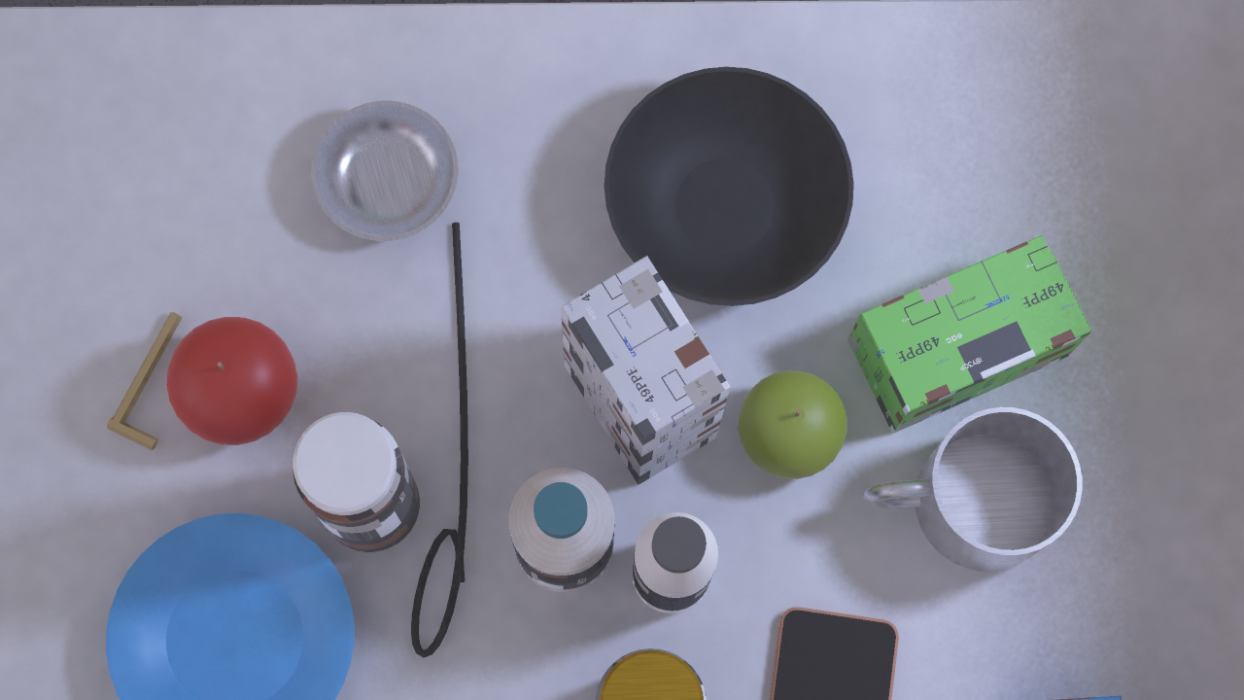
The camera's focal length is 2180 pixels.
**What's the z-distance of the bottle at column 673, row 562 from the camera?**
4.0ft

**How far is the spot at pixel column 411, row 185 from where the picture was taken?**
4.6ft

**What's the depth of the bowl at column 729, row 186 in this frame?**
4.6ft

**Depth reading at the spot at pixel column 761, row 344?**
4.5ft

